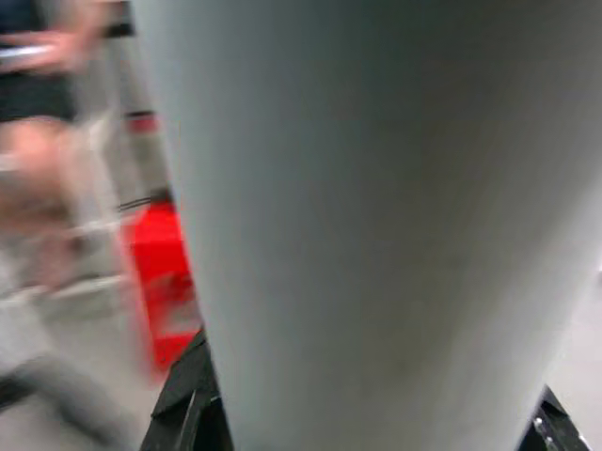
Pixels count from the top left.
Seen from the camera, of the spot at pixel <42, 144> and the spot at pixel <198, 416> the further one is the spot at pixel <42, 144>.
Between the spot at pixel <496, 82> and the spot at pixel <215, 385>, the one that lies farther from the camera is the spot at pixel <215, 385>.
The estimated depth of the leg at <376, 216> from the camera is 4.5 centimeters.
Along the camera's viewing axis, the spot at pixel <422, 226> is 4.5 centimeters out.
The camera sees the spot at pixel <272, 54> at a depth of 4.1 centimeters.
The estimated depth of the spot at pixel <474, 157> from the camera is 4.2 centimeters.
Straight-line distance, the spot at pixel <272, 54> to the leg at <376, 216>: 2.2 centimeters.
